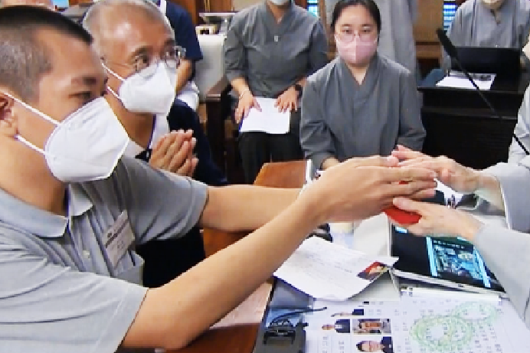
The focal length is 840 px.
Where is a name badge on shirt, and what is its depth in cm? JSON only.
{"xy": [118, 239], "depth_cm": 115.1}
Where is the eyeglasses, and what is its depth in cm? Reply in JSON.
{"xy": [152, 62], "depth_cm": 154.0}
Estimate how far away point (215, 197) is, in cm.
131.7
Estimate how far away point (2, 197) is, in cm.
100.9
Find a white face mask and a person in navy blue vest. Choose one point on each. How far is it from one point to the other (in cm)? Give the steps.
White face mask: pixel (83, 142), depth: about 105.8 cm
Person in navy blue vest: pixel (152, 112), depth: about 157.0 cm
Difference in the image plane: about 6.6 cm
Depth difference = 157.0 - 105.8 = 51.2 cm
Distance = sqrt(difference in the image plane^2 + depth difference^2) = sqrt(6.6^2 + 51.2^2) = 51.6 cm
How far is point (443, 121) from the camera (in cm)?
230.3
